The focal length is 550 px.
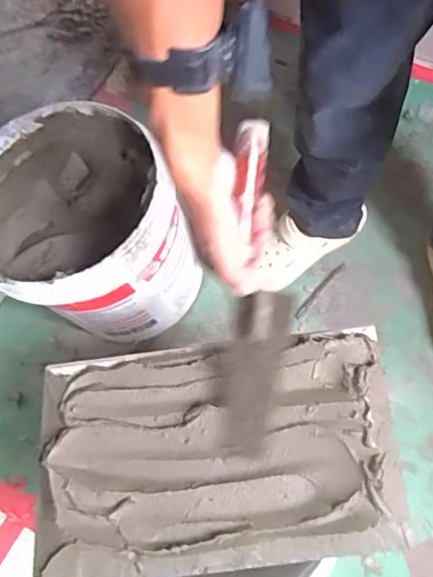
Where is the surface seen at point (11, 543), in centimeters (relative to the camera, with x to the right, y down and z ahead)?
(-34.0, 43.2, 101.1)

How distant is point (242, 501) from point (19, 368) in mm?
663

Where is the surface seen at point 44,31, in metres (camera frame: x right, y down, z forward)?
(-0.429, -0.663, 1.461)

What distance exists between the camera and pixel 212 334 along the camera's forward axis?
1076mm

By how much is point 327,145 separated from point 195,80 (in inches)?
13.72

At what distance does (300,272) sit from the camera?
1064 mm

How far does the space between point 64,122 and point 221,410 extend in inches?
23.29

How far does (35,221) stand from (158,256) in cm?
20.8

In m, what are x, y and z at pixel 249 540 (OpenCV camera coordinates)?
(0.038, 0.256, 0.576)

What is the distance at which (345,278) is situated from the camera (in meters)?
1.047

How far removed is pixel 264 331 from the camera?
57.4 centimetres

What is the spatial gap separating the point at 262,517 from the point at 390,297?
571 mm

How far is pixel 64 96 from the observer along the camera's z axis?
1384mm

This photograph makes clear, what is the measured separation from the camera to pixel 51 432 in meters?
0.657

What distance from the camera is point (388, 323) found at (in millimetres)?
1016

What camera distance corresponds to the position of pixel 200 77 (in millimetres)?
427

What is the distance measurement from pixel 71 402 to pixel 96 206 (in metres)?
0.360

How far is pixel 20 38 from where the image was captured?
146.6cm
